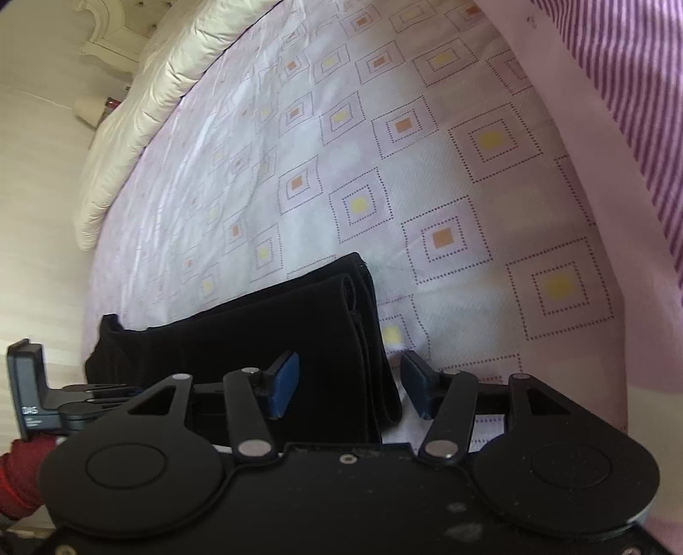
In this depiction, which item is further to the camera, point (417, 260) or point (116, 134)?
point (116, 134)

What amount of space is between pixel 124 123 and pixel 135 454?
3.198ft

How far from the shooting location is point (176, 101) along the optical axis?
54.1cm

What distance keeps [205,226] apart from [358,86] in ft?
0.66

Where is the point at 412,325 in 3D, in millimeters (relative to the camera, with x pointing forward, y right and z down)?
(149, 29, 21)

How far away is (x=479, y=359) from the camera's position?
0.13 m

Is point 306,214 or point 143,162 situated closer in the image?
point 306,214

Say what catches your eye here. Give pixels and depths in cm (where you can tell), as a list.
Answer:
- white quilt (141, 106): 53.4 cm
- bed sheet (427, 170): 15.8 cm
- pants (278, 324): 16.9 cm
- red sleeve (16, 477)

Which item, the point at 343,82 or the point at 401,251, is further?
the point at 343,82

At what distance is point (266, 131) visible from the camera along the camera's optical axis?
0.26 metres

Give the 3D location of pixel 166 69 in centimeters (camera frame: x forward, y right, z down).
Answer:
(46.7, -37.9, -43.8)

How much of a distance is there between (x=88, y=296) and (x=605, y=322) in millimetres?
1263

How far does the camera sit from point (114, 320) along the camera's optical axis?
470 mm

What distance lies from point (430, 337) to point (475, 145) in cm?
9.8

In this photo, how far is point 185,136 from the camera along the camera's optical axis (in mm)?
432

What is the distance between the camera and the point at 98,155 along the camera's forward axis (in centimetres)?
81.6

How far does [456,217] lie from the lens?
0.472ft

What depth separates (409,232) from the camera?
0.521ft
